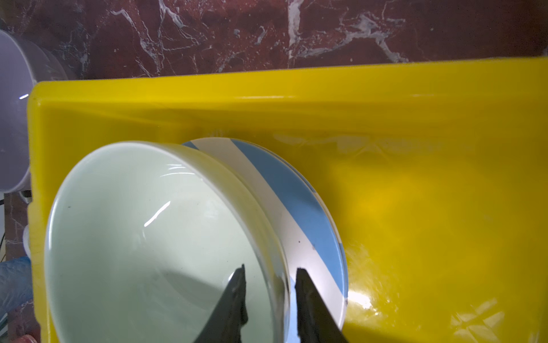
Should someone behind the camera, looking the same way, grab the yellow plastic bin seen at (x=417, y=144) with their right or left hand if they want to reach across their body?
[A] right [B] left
B
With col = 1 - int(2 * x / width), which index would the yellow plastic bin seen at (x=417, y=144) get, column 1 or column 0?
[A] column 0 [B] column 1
A
